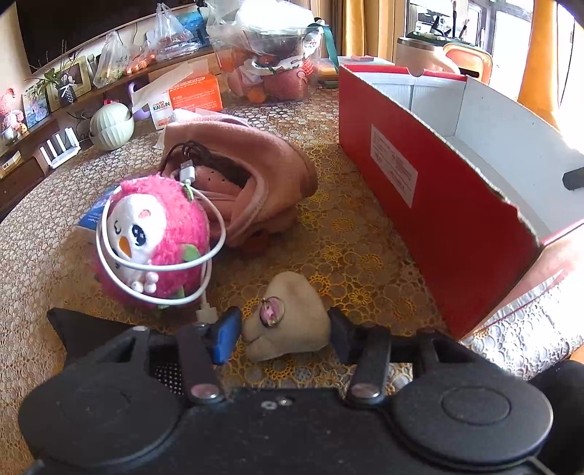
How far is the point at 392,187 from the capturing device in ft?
0.689

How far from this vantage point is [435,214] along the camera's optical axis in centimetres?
15.6

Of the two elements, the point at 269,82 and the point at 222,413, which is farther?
the point at 269,82

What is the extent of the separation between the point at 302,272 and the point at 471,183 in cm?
13.4

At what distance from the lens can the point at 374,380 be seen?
6.3 centimetres

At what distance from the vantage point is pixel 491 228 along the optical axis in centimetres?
10.3

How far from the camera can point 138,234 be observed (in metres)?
0.149

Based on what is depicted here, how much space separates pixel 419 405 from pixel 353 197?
22.6 centimetres

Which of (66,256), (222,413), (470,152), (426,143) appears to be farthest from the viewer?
(470,152)

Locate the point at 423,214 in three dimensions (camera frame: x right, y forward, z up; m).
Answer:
(0.094, 0.170, 0.023)

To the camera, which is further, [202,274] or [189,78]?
[189,78]

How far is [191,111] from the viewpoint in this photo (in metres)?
0.381

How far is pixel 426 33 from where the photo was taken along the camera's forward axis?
15.11 inches

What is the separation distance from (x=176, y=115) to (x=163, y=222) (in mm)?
313

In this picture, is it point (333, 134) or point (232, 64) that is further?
point (232, 64)

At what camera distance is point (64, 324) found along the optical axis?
0.527ft

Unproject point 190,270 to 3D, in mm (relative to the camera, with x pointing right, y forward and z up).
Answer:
(-60, 163, -14)

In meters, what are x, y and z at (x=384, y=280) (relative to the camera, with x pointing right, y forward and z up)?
(0.074, 0.194, -0.024)

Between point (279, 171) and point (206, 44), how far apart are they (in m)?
1.727

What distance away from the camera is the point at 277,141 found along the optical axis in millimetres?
200

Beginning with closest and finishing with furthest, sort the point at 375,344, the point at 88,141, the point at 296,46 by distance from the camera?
the point at 375,344 → the point at 296,46 → the point at 88,141

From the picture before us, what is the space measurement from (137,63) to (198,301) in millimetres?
1634

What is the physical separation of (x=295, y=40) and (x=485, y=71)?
0.449 meters
